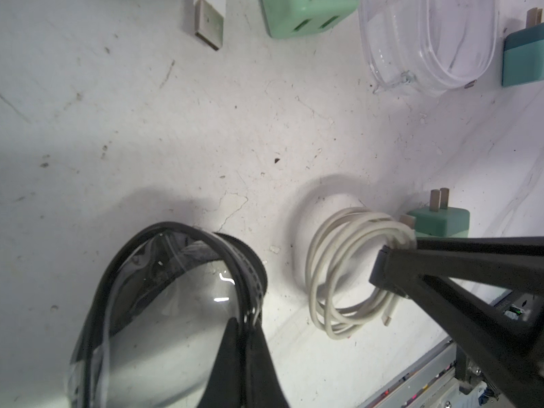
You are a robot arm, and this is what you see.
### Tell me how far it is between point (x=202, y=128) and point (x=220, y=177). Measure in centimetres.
2.3 cm.

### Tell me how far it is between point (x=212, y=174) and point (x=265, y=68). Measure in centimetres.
5.8 cm.

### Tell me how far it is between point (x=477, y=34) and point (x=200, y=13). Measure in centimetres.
16.5 cm.

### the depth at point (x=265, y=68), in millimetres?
116 mm.

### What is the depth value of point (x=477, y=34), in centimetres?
15.1 cm.

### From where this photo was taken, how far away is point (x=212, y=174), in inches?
4.2 in.

